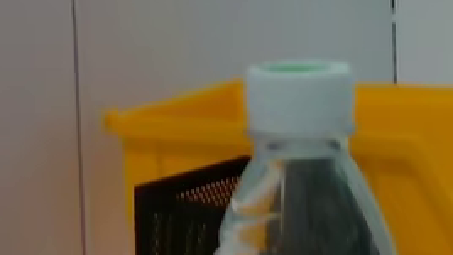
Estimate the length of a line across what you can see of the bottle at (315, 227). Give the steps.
Physical size: about 4.8 cm
Endpoints: (222, 227), (387, 227)
Apparent size = 387 - 222 = 165 px
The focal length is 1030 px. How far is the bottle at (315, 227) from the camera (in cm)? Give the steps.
Distance = focal length * physical size / apparent size = 1030 * 4.8 / 165 = 30.0 cm
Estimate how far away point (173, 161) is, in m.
0.55
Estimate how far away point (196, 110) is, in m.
0.63
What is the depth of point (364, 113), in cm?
63.8
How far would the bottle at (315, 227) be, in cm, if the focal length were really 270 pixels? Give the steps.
Distance = focal length * physical size / apparent size = 270 * 4.8 / 165 = 7.9 cm
